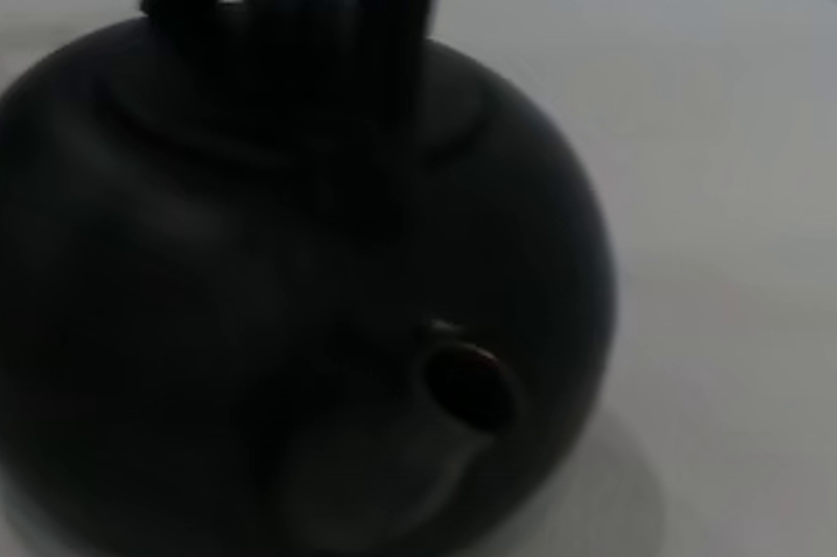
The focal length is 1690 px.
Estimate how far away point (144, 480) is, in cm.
28.5
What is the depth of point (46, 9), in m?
0.554
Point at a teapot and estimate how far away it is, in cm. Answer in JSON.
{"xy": [275, 267], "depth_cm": 27.1}
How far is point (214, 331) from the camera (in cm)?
27.2
